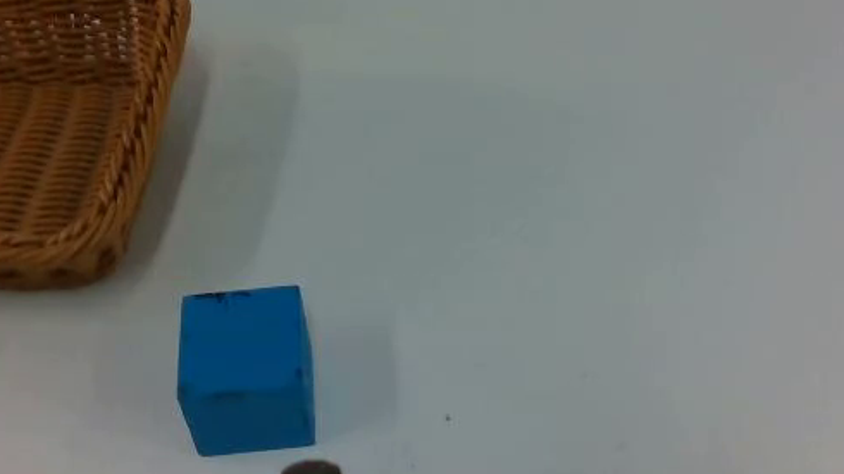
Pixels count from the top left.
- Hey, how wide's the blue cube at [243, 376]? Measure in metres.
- 0.051 m
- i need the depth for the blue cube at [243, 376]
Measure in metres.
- 0.401 m
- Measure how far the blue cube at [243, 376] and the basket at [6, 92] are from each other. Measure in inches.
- 10.8 in
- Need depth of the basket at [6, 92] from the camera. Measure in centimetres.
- 58.2 cm
